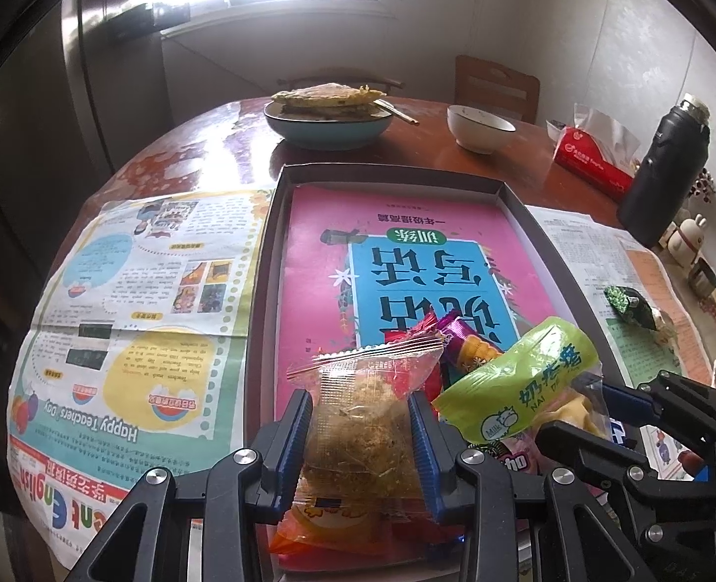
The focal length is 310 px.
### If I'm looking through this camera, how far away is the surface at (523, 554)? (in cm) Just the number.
8.7

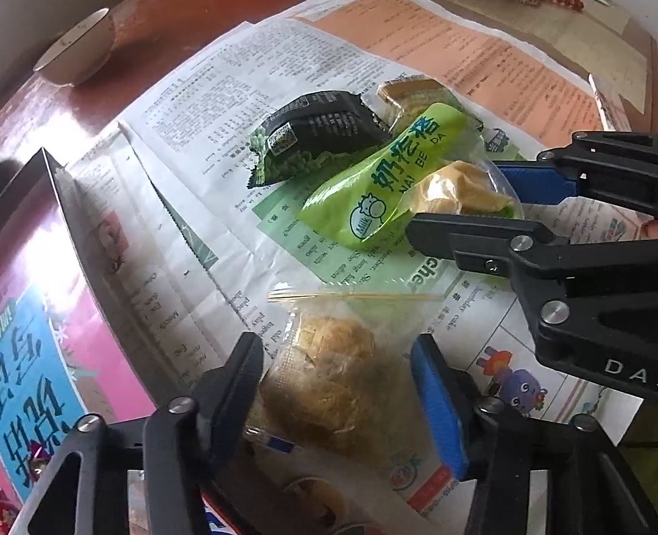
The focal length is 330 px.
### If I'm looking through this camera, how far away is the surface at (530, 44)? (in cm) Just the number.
19.2

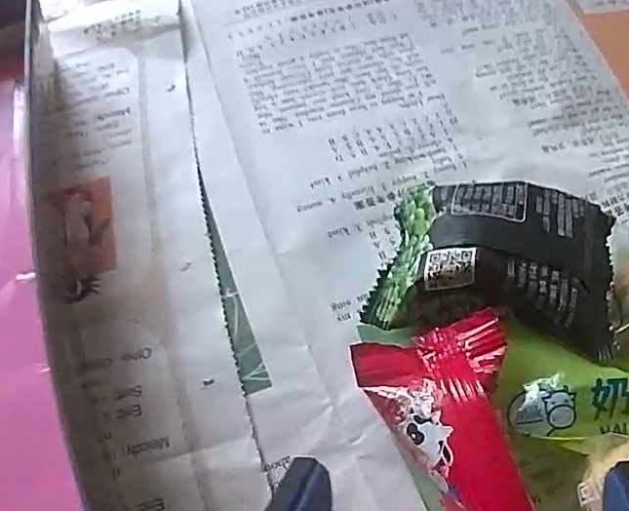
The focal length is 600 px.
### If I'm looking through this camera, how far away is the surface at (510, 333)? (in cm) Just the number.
15.1

